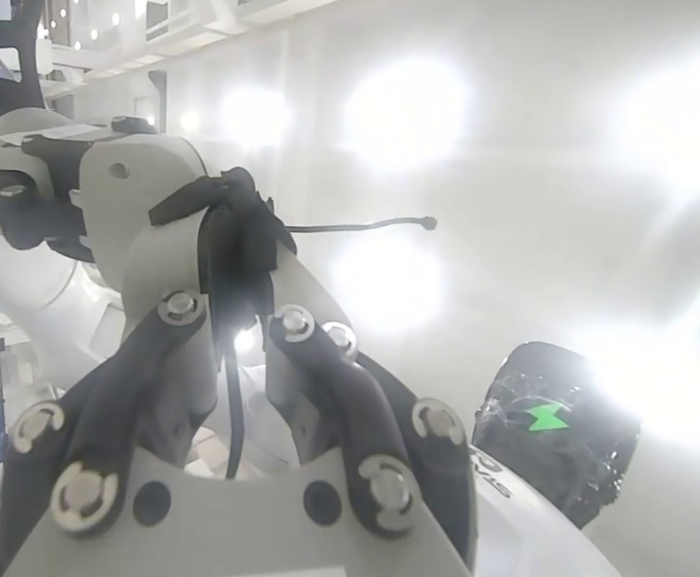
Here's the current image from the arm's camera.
lens-to-spot at pixel (689,375) distance ... 353 cm
the spot at pixel (674,526) camera range ... 385 cm
the spot at pixel (698,275) distance to camera ... 330 cm
the spot at pixel (272,92) depth estimate ... 487 cm
range to the spot at pixel (365,378) ... 9 cm
the spot at pixel (674,526) to the spot at pixel (365,378) straight line ... 462 cm
